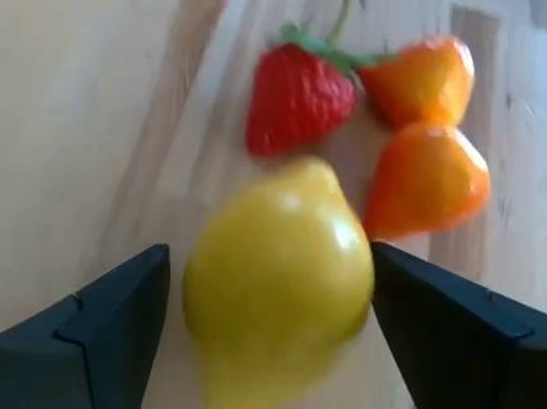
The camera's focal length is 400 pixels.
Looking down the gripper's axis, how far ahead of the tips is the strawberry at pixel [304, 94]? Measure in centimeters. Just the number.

1.4

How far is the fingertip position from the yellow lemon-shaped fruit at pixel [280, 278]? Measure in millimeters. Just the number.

29

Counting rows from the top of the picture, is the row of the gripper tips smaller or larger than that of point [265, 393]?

Smaller

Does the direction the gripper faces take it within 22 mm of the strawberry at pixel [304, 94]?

No

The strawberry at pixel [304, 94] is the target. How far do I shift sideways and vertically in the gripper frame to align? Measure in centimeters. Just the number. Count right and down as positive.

0.8, -4.2

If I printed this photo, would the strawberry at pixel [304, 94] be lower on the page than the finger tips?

No

